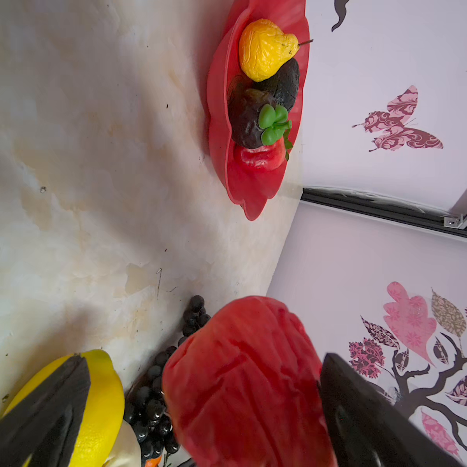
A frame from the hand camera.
Prompt: To line up sideways with the fruit bowl located at column 250, row 187, should the gripper move to the left or to the right?
Response: right

Prompt: To line up with the yellow pear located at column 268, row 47, should the gripper sidestep left or right?
Response: right

Prompt: If the gripper's fingertips can travel only 10 centimetres, is the dark green-capped fruit located at column 245, row 107 within reach? Answer yes or no.
Response: No.

Prompt: In the image, is the yellow pear up or down from the fruit bowl located at column 250, row 187?
Response: up

